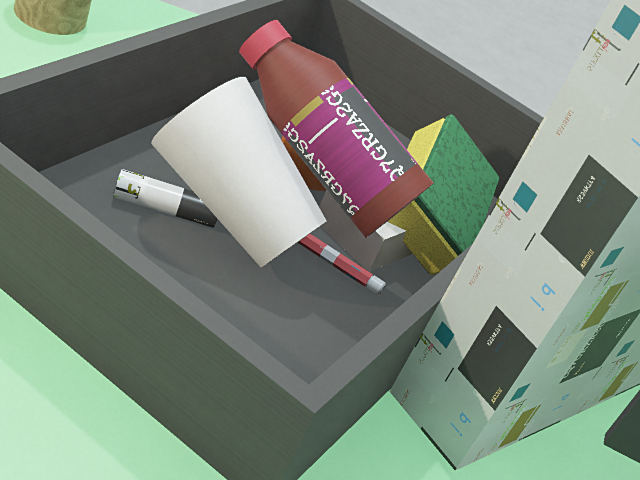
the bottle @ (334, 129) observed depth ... 58.9 cm
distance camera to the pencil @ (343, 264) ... 65.1 cm
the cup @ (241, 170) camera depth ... 58.8 cm
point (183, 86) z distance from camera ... 71.4 cm
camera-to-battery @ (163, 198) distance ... 62.8 cm
